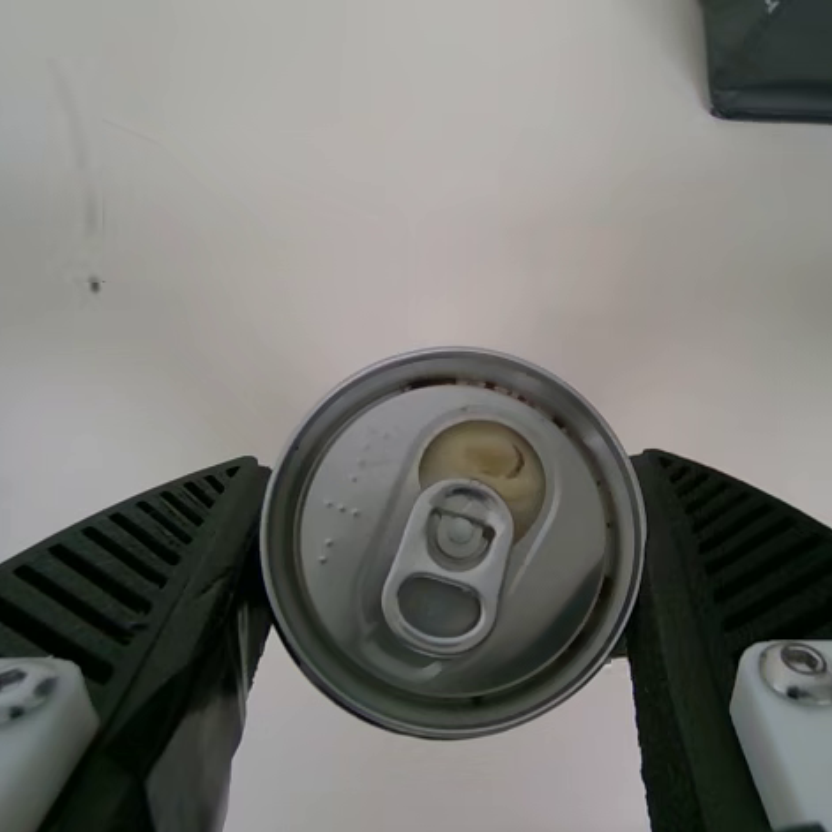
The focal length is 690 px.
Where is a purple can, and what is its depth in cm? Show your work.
Location: (456, 599)
Edges: (453, 348), (453, 737)
Span in the image = 737 - 348 = 389 px
Physical span: about 5.8 cm
Depth = focal length * physical span / span in the image = 690 * 5.8 / 389 = 10.3 cm
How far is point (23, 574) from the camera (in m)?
0.086
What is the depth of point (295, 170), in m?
0.373
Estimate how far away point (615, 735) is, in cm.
34.7
